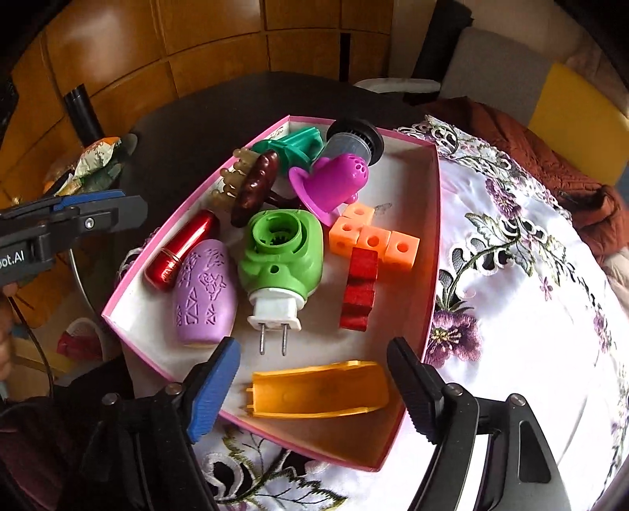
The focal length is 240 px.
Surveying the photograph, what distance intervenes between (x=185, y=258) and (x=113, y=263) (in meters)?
0.13

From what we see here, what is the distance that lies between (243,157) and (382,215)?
12.1 cm

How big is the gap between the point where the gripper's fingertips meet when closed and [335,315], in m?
0.03

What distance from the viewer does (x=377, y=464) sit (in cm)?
7.9

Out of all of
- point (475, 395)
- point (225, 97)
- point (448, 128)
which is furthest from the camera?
point (225, 97)

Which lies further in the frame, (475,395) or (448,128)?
(448,128)

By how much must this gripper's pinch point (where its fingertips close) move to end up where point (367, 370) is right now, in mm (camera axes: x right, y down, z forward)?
(26, 12, -15)

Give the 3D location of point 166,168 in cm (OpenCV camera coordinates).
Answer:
(-20.4, -15.0, 26.9)

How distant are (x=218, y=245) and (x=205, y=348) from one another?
0.218 ft

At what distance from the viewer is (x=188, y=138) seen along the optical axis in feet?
1.04

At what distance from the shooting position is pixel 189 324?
0.12 meters

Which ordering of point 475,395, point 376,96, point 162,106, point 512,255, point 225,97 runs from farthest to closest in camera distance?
point 162,106, point 225,97, point 376,96, point 512,255, point 475,395

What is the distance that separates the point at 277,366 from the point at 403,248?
0.11 meters

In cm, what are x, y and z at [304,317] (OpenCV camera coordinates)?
(-0.5, 2.6, 14.9)

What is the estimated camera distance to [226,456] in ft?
0.35

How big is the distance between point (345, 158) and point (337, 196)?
0.03 m

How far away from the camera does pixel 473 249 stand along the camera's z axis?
7.13 inches

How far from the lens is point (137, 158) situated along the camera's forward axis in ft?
1.02

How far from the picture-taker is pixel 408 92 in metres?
0.60

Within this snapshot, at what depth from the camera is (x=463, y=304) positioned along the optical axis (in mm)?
157

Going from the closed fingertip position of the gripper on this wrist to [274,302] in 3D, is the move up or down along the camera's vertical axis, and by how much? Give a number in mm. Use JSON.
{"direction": "up", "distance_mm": 22}

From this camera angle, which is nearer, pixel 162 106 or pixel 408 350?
pixel 408 350

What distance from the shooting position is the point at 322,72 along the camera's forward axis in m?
0.84

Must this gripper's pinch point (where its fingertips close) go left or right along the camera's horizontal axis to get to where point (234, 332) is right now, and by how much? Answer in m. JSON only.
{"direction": "left", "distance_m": 0.050}

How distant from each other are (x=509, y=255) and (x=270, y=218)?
0.22 meters

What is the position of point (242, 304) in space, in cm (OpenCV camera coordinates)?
(-4.6, 1.9, 15.3)

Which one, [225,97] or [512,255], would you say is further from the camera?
[225,97]
